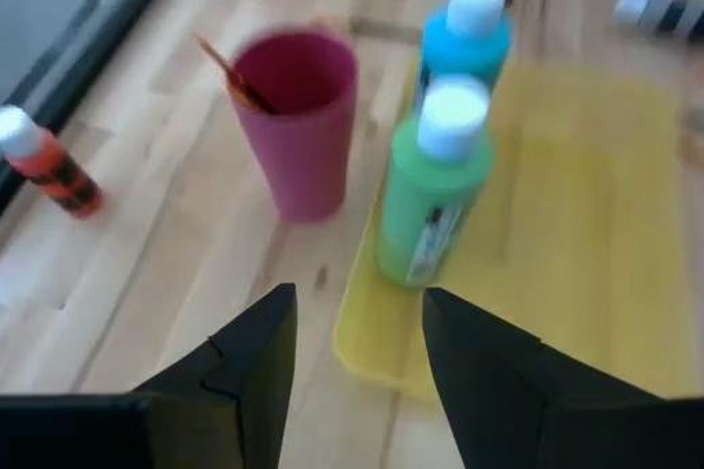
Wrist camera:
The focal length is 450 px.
From the current fingertip position, the light blue bottle at pixel (x=464, y=44) is reached by moving 67 millimetres to the right, 66 millimetres up and 160 millimetres forward.
For alignment with the yellow tray at pixel (x=563, y=250), the direction of travel is right.
Measured along the approach axis, the fingertips are short of the orange-tipped brush at pixel (x=237, y=81) by 170 millimetres.
The gripper's vertical error to the orange-tipped brush at pixel (x=237, y=81), expressed in its own frame, is 47 millimetres up.
For alignment with the red bottle at pixel (x=41, y=161), the direction of travel is left.
In the gripper's forward direction, the gap from the tips to the red bottle at pixel (x=41, y=161) measures 204 millimetres.
The separation between the fingertips and the green bottle at pixel (x=434, y=194) measures 112 millimetres.
To be in line with the orange-tipped brush at pixel (x=237, y=81), the fingertips should slide 58 millimetres to the left.
